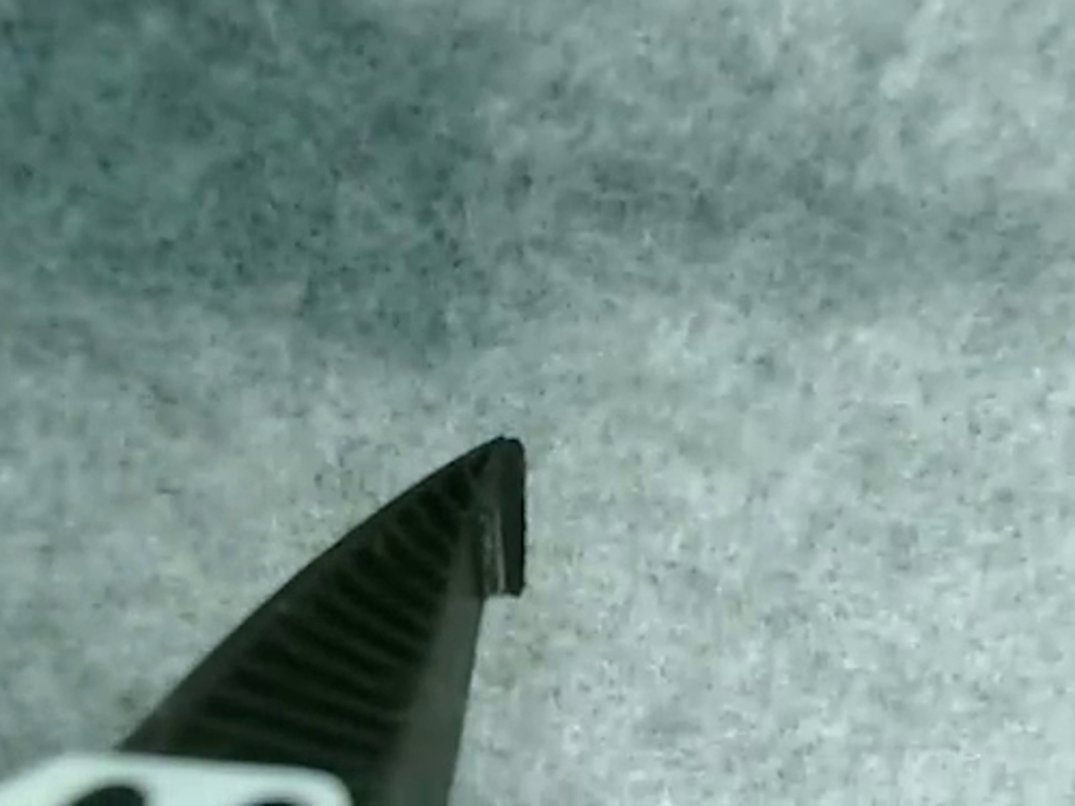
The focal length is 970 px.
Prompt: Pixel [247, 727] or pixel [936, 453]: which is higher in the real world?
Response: pixel [247, 727]

